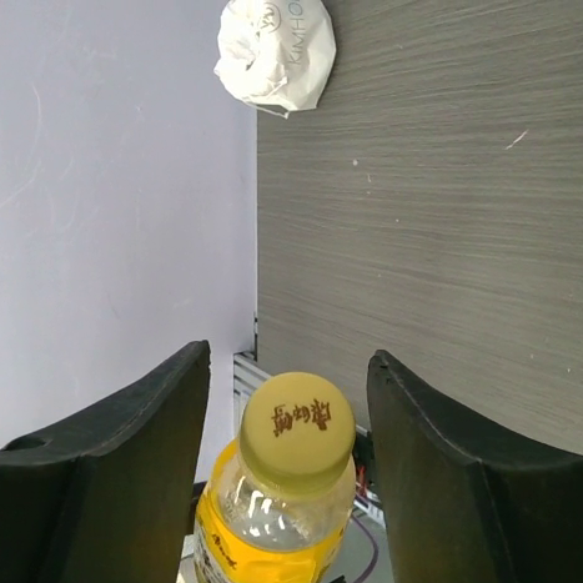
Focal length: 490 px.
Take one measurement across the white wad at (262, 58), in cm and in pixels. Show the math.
True span ≈ 14.2 cm
Opposite edges: (220, 58), (333, 58)
Span in pixels = 333 - 220 = 113 px
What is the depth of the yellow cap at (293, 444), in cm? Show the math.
True span ≈ 3.6 cm
Opposite edges: (282, 493), (311, 374)
Span in pixels = √((311 - 282)² + (493 - 374)²) = 122 px
Distance = focal length × true span / span in pixels = 490 × 3.6 / 122 = 14.5 cm
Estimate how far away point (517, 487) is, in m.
0.049
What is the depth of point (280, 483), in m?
0.143
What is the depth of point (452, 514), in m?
0.069
